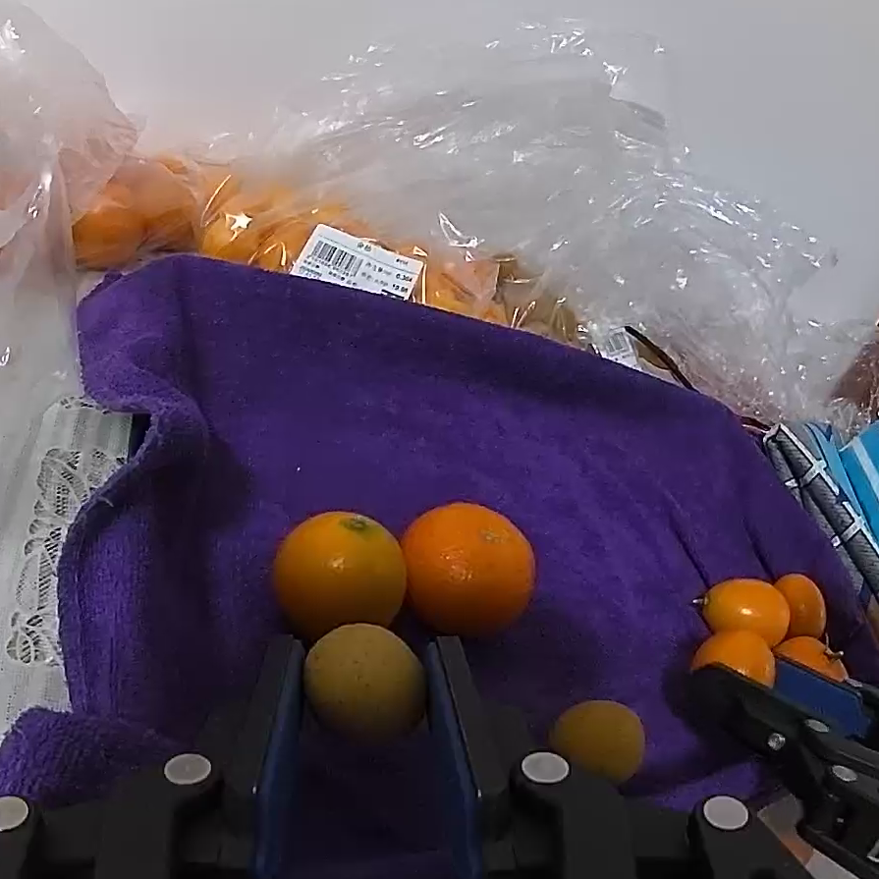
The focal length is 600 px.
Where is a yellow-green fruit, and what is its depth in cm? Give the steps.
Pixel: (364, 680)
Opposite edges: (365, 624), (365, 739)
Apparent size = 739 − 624 = 115 px
Physical size ≈ 2.2 cm
Distance = focal length × physical size / apparent size = 600 × 2.2 / 115 = 11.5 cm
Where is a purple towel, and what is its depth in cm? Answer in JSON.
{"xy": [421, 429], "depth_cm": 24.1}
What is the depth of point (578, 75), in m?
0.301
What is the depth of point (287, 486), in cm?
19.2
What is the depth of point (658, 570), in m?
0.235
